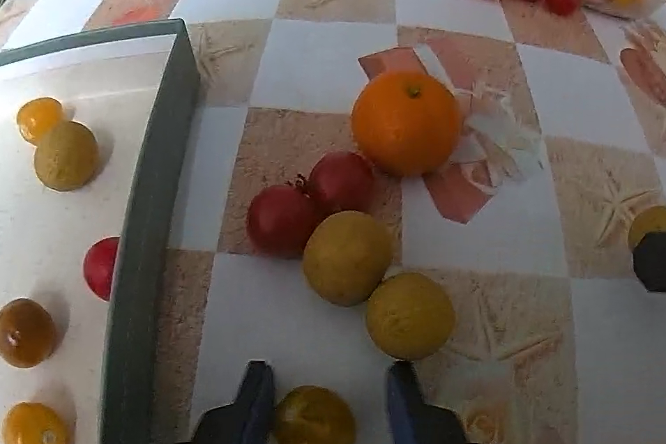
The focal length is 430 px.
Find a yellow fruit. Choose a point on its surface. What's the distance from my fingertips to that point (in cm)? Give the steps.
Where the fingertips would meet: at (330, 375), depth ≈ 13.1 cm
Yellow fruit: at (409, 314), depth ≈ 11.3 cm
Forward = object depth - fingertip depth = 11.3 - 13.1 = -1.8 cm
Right of the fingertips ≈ 2.1 cm
Down from the fingertips ≈ -2.1 cm
Straight-line distance = sqrt(forward^2 + right^2 + down^2) = sqrt((-1.8)^2 + 2.1^2 + (-2.1)^2) = 3.5 cm
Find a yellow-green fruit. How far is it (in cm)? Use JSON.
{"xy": [65, 162], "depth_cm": 13.2}
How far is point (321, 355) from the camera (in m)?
0.131
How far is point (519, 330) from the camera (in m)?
0.133
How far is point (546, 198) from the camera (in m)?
0.153
